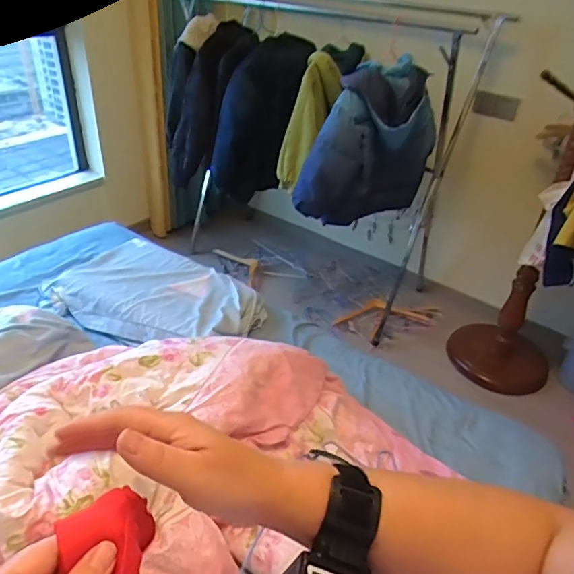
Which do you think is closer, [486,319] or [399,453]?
[399,453]

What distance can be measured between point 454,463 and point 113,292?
1.012 metres

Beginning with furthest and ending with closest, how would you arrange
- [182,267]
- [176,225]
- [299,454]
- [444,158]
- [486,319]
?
[176,225] > [486,319] > [444,158] > [182,267] > [299,454]

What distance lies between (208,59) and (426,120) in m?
0.815

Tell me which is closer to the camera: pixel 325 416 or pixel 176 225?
pixel 325 416

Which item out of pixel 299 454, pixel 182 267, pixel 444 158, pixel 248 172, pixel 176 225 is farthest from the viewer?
pixel 176 225

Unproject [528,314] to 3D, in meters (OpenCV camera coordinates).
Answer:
(1.039, 0.117, 2.182)

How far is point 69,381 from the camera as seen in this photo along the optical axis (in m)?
1.035

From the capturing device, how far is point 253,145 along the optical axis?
2.038m

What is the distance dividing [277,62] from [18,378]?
1420 millimetres

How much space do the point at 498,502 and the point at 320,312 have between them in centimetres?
203.8

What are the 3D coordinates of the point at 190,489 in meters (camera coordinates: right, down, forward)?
(-0.059, 0.123, 0.308)

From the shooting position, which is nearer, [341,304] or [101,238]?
[101,238]

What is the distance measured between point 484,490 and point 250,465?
165 millimetres

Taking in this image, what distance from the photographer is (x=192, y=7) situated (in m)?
2.021

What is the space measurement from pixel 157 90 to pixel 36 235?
93.2 cm

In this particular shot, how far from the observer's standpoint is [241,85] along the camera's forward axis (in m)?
1.806

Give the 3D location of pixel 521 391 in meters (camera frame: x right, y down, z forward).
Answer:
(0.953, 0.427, 2.066)

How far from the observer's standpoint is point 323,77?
1.632 metres

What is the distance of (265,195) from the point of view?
2875mm

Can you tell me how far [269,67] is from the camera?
187.8 cm

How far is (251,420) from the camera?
1022mm

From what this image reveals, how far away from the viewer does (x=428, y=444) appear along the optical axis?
120.2 cm
